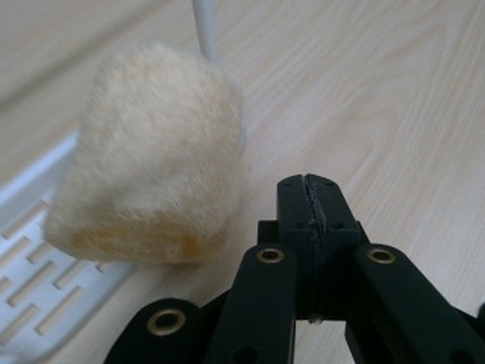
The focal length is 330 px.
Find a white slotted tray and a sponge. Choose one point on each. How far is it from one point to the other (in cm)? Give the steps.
White slotted tray: at (31, 291), depth ≈ 14.2 cm
Sponge: at (144, 200), depth ≈ 11.2 cm
Gap in the image plane ≈ 7.4 cm
Depth gap = 14.2 - 11.2 = 3.0 cm
Straight-line distance = sqrt(gap in the image plane^2 + depth gap^2) = sqrt(7.4^2 + 3.0^2) = 8.0 cm
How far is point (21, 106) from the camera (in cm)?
18.3
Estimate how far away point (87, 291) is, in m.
0.143
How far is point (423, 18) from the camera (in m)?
0.243
